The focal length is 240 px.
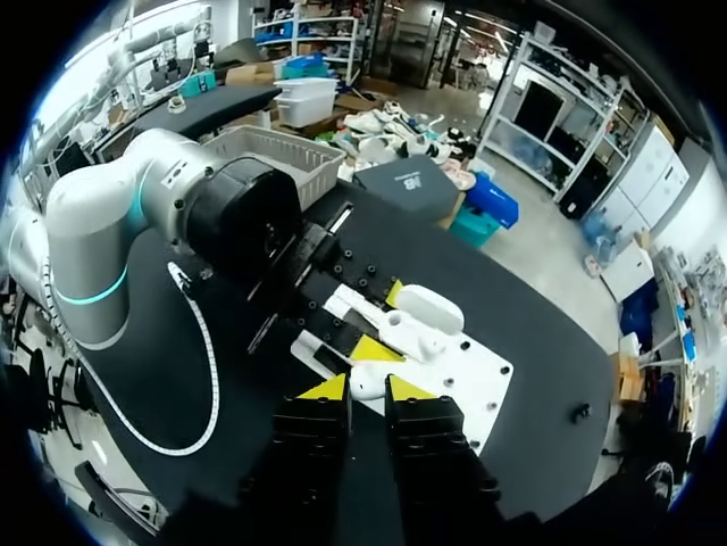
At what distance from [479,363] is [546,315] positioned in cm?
21.5

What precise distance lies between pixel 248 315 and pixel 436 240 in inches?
13.67

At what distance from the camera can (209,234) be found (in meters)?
0.097

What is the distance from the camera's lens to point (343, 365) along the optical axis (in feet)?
0.881

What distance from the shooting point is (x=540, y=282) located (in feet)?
4.864

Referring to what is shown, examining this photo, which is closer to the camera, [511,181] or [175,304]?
[175,304]

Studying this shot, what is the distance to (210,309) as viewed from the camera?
11.99 inches

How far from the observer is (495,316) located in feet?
1.195

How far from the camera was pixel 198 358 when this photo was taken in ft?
0.874

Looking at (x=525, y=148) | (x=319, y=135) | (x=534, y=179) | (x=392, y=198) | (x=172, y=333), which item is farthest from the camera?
(x=534, y=179)

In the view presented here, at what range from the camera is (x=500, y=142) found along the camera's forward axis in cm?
229.0

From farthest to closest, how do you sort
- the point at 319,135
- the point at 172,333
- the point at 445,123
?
the point at 445,123, the point at 319,135, the point at 172,333

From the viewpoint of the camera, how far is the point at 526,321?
369mm

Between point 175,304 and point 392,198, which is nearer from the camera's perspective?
point 175,304

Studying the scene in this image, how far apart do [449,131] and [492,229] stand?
603 mm

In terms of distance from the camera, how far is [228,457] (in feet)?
0.685

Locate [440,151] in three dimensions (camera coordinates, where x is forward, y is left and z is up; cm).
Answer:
(83.7, -29.1, 54.4)

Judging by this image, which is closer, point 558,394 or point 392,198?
point 558,394

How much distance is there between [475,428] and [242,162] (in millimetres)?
376

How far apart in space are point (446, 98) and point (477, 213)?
415.4cm

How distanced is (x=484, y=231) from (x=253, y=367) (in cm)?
120.8

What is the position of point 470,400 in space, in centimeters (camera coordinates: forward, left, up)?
(28.3, -14.1, -15.9)

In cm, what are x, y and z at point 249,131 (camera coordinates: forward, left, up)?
(47.1, 30.9, 40.0)
